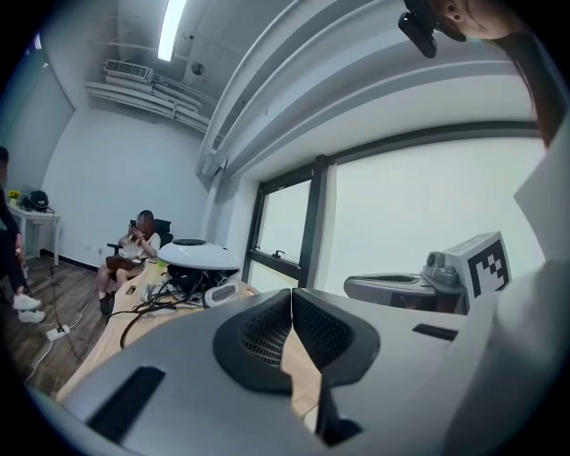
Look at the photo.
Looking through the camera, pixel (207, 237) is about 1.8 m away.
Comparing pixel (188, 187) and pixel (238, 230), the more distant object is pixel (188, 187).
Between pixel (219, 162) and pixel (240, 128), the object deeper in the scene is pixel (219, 162).
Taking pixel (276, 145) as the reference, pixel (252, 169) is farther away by 0.3 m.
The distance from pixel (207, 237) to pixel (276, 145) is 1.6 m.
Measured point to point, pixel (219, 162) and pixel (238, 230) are 1.0 m apart.
